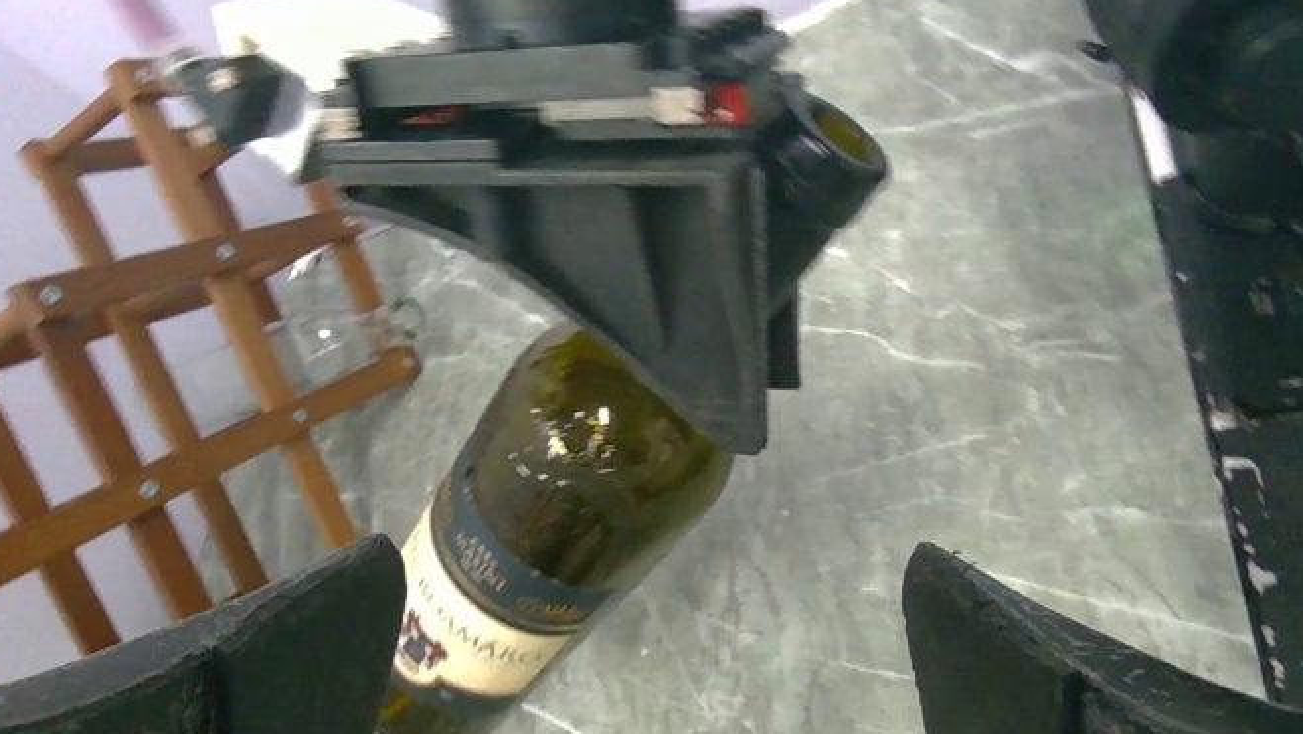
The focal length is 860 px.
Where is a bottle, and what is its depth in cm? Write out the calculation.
Position in the image: (542, 552)
Opposite edges: (437, 488), (588, 623)
Span in the image = sqrt((588 - 437)^2 + (623 - 488)^2) = 203 px
True span ≈ 6.6 cm
Depth = focal length * true span / span in the image = 860 * 6.6 / 203 = 28.0 cm
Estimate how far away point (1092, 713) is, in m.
0.082
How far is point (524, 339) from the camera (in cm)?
56.2
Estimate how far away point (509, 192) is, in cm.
19.9
